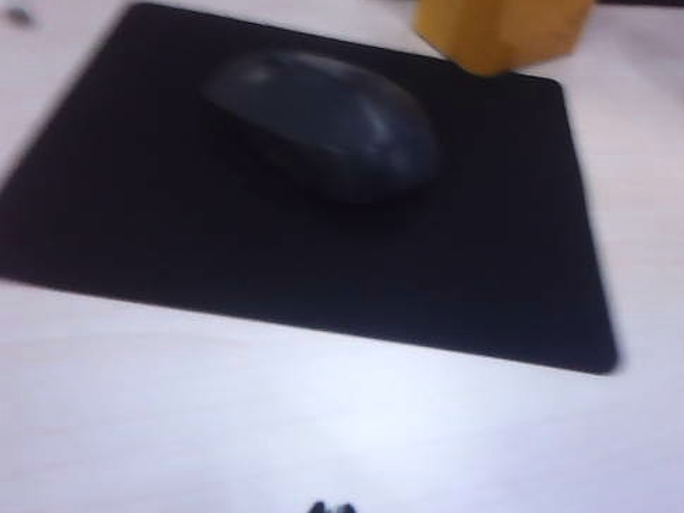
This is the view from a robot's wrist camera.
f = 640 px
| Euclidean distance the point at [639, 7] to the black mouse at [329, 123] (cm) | 28.3 |
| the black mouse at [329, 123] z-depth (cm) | 23.2 |
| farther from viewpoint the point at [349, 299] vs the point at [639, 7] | point at [639, 7] |
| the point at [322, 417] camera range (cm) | 18.9 |
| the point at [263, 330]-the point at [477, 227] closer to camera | point at [263, 330] |
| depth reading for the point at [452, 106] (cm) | 30.3 |
